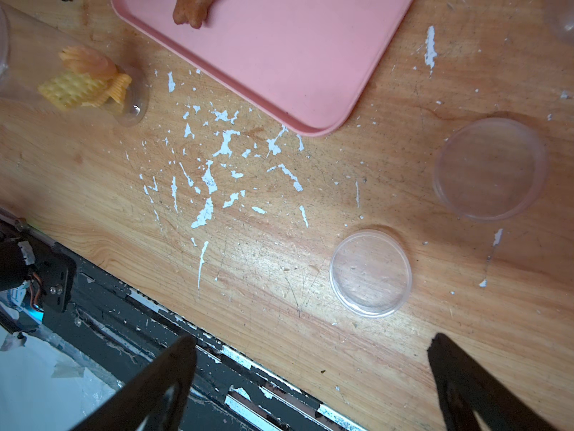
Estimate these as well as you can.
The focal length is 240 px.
(1) is the tray at pixel <295, 54> more right than the gripper fingers
Reply YES or NO.
Solution: NO
(2) Determine, in the wrist camera frame, whether the TCP must shift up or down to point straight at the tray at pixel <295, 54>.
Solution: Up
(3) What forward advance puts the fingertips level with the tray at pixel <295, 54>?
Solution: 7.2 inches
